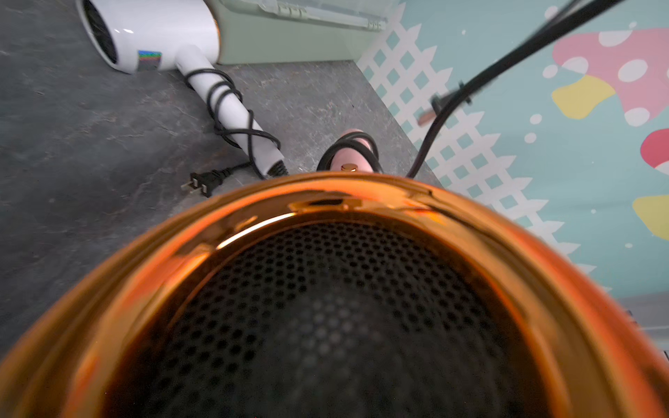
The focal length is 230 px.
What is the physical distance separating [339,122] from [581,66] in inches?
18.00

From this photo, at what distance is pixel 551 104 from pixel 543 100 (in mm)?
17

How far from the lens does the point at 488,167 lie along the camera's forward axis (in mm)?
586

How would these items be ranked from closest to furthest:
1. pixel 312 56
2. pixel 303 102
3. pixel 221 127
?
pixel 221 127, pixel 303 102, pixel 312 56

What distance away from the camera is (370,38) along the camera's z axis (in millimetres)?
547

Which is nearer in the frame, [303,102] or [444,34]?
[303,102]

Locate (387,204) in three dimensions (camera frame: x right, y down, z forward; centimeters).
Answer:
(1.3, 0.0, 6.1)

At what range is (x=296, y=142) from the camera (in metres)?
0.379

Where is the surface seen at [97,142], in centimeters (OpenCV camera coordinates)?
(-23.4, -5.4, 22.7)

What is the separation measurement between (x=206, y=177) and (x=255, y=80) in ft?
0.675

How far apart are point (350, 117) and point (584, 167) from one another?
0.495 m

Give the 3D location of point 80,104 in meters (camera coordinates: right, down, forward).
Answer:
(-0.256, -0.091, 0.232)

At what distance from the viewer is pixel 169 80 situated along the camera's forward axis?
29.6 centimetres

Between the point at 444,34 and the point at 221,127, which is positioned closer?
the point at 221,127

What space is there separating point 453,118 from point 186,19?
0.563 m

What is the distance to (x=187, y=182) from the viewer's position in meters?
0.259

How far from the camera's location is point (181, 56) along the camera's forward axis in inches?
10.57

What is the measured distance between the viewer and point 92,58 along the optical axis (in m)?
0.255

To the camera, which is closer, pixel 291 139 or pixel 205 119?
pixel 205 119

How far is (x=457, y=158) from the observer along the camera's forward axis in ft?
2.031

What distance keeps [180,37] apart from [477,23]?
1.812 feet

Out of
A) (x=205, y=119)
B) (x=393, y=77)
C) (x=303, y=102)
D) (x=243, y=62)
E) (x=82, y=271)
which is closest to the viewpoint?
(x=82, y=271)

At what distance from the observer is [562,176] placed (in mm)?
509
